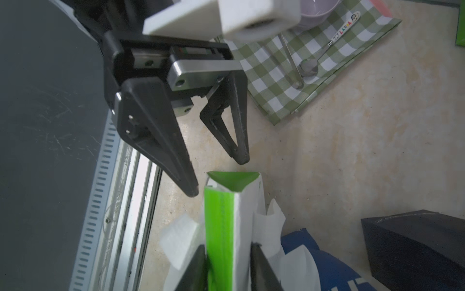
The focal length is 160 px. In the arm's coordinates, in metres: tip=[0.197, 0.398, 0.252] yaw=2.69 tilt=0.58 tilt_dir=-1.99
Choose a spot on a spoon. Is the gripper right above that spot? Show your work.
Spoon: pixel (307, 68)
Spot straight below the gripper: (230, 248)
Gap right in the image ≈ 0.145 m
Gap up in the image ≈ 0.234 m
Image right, in the arm's axes = (cos(yaw), sin(yaw)) = (cos(2.69), sin(2.69)) = (-0.900, 0.436)
Image up, in the arm's axes = (-sin(yaw), cos(yaw)) = (-0.436, -0.900)
Move = gap right × image right + gap up × image up = 0.145 × (-0.900, 0.436) + 0.234 × (-0.436, -0.900) = (-0.233, -0.147) m
Goal = tip + move = (0.197, 0.398) + (-0.233, -0.147) = (-0.036, 0.251) m
Distance to move = √((-0.233)² + (-0.147)²) = 0.275 m
Lined up (within 0.02 m)? 0.275 ≥ 0.02, so no
